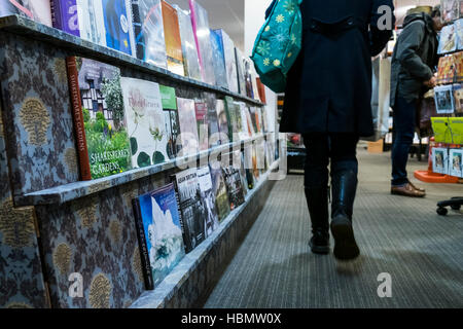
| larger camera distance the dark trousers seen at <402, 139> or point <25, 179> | The dark trousers seen at <402, 139>. |
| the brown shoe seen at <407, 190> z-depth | 4.09 m. |
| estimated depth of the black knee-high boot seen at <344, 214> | 2.27 m. |
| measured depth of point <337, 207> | 2.30 m. |
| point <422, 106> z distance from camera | 4.47 m. |
